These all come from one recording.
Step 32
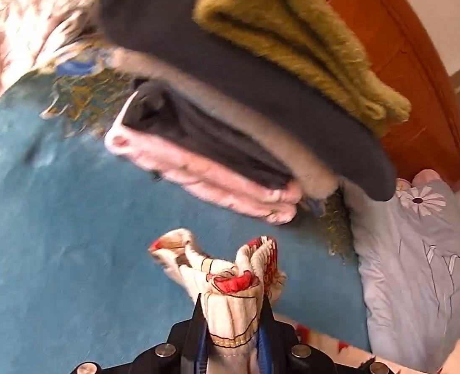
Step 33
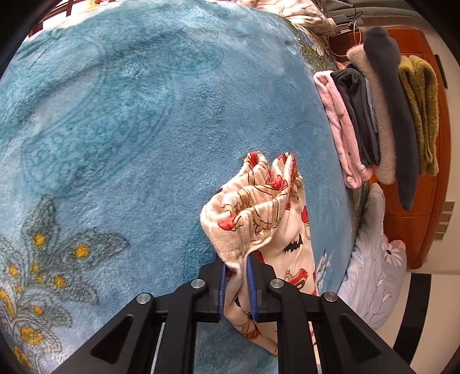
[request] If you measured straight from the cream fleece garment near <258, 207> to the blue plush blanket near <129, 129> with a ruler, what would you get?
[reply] 9.9 cm
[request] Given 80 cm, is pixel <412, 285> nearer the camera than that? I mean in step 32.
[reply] yes
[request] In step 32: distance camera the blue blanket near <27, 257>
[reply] 15.3 cm
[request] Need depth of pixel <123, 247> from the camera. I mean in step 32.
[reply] 21.9 cm
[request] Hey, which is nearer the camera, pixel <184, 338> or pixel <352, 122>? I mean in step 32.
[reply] pixel <184, 338>
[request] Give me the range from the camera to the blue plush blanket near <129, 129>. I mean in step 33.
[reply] 8.5 cm
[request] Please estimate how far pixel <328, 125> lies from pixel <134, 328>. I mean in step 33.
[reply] 43.1 cm
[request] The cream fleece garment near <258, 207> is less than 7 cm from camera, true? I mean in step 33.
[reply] no
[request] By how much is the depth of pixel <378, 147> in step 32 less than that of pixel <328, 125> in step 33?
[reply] 9.6 cm
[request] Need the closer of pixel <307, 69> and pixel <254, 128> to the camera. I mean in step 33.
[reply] pixel <254, 128>
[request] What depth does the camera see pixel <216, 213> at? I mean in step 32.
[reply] 32.9 cm
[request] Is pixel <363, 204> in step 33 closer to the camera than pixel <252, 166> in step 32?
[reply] no
